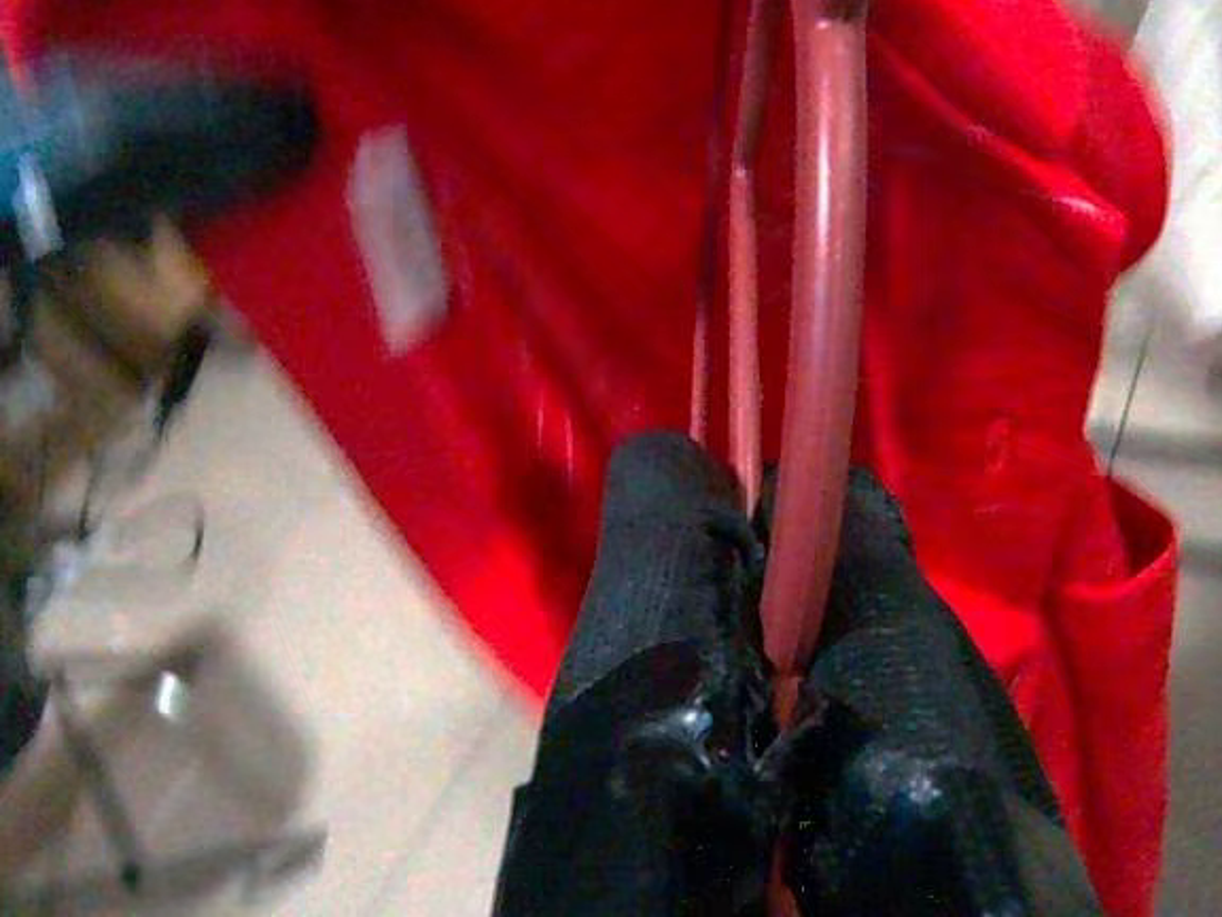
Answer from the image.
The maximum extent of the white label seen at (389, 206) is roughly 0.039 meters.
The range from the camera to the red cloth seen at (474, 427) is 0.182 meters.
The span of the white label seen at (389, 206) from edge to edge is 0.014 meters.
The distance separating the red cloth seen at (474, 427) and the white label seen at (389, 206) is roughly 0.049 meters.
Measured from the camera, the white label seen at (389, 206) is 0.157 meters away.
